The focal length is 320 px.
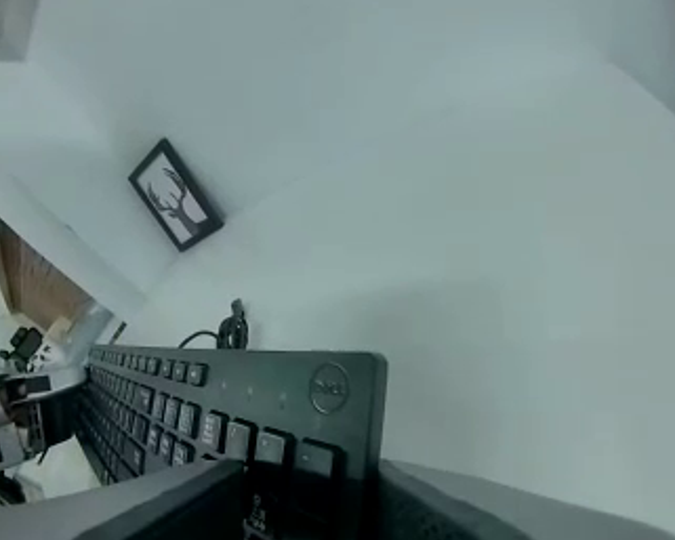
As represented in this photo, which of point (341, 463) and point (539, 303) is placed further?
point (539, 303)

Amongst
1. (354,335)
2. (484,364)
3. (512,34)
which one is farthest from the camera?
(512,34)

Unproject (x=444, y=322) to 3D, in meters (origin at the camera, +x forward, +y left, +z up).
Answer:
(0.199, -0.070, -0.033)

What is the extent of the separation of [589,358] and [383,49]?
0.369 m

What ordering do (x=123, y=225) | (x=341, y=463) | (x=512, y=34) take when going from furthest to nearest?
(x=123, y=225), (x=512, y=34), (x=341, y=463)

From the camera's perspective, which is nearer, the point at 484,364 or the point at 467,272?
the point at 484,364

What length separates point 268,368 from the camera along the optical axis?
10.6 cm

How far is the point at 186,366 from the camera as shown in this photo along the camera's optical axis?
13.1 centimetres

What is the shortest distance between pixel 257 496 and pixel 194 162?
1.925 ft

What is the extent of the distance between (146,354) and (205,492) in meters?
0.122

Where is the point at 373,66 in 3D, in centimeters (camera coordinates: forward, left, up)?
(35.6, -4.6, 24.7)

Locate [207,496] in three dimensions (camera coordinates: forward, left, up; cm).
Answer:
(7.2, 3.7, -6.5)

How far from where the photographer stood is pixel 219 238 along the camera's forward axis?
1.854 ft

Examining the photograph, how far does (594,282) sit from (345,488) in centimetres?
17.0

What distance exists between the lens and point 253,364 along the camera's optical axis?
0.361 feet

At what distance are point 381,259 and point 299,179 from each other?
0.977ft

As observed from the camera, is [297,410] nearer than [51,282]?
Yes

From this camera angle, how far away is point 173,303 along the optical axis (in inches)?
19.38

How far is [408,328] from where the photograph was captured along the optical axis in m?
0.213

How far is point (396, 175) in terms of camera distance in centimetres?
34.9

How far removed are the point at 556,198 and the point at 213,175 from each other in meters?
0.537

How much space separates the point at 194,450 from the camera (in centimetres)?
11.5

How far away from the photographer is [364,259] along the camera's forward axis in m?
0.283
